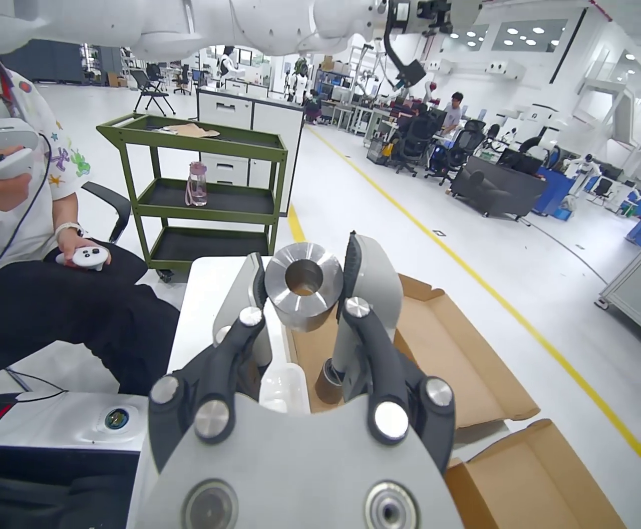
(1) Estimate the camera's range to the dark cylinder near [328, 382]. (Unit: meters) Roughly is fine. Reply in plain English.
Solution: I'd estimate 0.4 m.
(2) Depth of point [494, 94] from the viewer? (Unit: meters) Roughly is fine. Reply in plain English.
Solution: I'd say 4.6 m.
(3) I'd like the distance from the camera to point [546, 325]. (Unit: meters) Roughly is fine. Reply in plain English.
Solution: About 1.5 m.
(4) Quick one: depth of point [448, 49]? (Unit: meters) Roughly is fine. Reply in plain English.
Solution: Maybe 5.3 m.
(5) For this image, determine the depth of point [427, 138]. (Unit: meters) Roughly is fine. Reply in plain English.
Solution: Roughly 3.7 m from the viewpoint.
